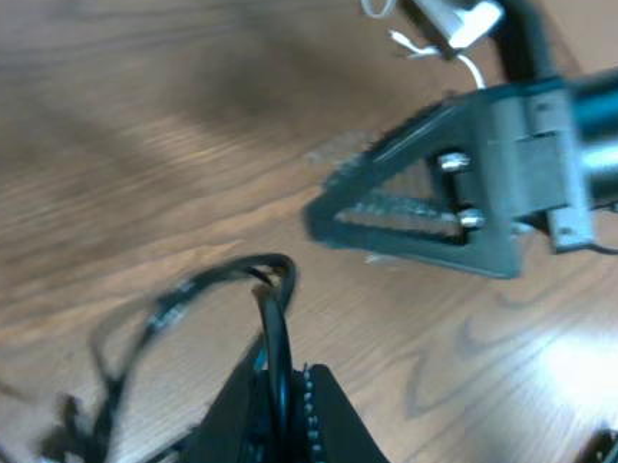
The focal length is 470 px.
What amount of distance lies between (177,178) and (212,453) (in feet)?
1.168

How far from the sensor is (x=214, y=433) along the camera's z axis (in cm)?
6.5

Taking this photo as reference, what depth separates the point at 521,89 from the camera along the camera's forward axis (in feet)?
0.538

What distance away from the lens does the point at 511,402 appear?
0.502 m

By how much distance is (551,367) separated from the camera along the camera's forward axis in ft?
1.780

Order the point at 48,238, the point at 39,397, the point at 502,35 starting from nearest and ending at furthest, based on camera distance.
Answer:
the point at 502,35 → the point at 39,397 → the point at 48,238

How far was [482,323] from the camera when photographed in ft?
1.679

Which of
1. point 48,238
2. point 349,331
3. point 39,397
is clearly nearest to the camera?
point 39,397

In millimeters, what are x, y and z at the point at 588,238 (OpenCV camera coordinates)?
(98, 2, 169)

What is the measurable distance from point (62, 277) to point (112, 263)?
0.037 meters

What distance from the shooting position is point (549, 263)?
1.933ft

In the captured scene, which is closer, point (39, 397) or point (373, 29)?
point (39, 397)

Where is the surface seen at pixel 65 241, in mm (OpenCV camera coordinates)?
(-184, 8, 340)

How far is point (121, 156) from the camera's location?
1.232 ft

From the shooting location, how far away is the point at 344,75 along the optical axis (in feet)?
1.681

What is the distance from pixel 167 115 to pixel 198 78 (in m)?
0.052

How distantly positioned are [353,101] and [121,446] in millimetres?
392

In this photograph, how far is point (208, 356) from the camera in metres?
0.369

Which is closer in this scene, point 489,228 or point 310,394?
point 310,394

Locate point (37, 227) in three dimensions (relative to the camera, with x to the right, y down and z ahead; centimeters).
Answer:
(-20.1, -0.3, 33.4)

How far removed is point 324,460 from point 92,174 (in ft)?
1.160

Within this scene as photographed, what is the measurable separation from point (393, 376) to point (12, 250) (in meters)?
0.340

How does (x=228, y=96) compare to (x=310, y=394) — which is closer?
(x=310, y=394)
